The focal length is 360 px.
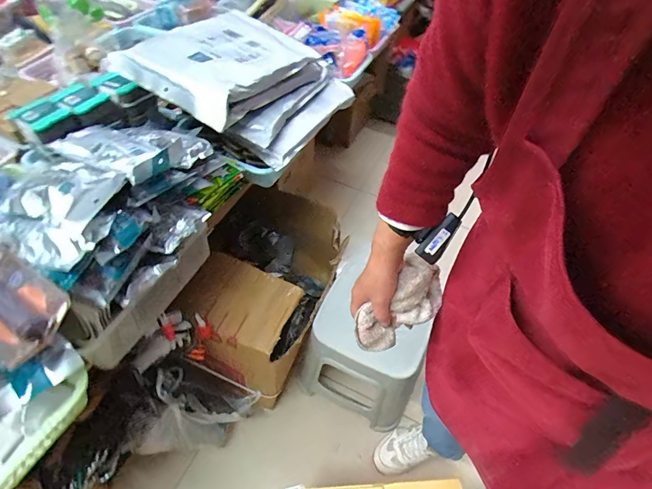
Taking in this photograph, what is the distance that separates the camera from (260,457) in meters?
1.01

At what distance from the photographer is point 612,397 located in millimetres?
285

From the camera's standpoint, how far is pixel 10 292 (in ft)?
1.67

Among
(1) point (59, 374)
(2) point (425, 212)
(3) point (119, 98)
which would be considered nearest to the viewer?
(2) point (425, 212)

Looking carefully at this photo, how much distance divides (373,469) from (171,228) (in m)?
0.81

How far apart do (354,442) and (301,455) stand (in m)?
0.15

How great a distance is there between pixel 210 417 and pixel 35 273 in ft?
1.63

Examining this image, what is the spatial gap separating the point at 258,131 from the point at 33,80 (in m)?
0.78

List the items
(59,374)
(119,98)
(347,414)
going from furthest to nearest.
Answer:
(347,414), (119,98), (59,374)

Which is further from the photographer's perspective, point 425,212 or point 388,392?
point 388,392

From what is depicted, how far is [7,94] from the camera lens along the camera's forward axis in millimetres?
1086

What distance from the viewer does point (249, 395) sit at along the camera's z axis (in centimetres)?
93.8

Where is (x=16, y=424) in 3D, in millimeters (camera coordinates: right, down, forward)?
(-436, 253, 508)

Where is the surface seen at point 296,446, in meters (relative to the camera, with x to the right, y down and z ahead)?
(-0.083, 0.566, 1.013)

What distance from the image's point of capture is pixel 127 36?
123.8 centimetres

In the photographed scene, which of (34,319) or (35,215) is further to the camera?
(35,215)

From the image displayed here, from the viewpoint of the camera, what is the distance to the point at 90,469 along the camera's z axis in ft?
2.03

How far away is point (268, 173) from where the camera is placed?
821 mm

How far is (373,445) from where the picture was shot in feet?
3.18

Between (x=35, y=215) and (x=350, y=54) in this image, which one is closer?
(x=35, y=215)

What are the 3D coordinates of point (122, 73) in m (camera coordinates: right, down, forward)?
(-0.432, -0.364, 0.767)

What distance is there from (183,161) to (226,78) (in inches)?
10.64

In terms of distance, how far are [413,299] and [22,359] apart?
51.7cm
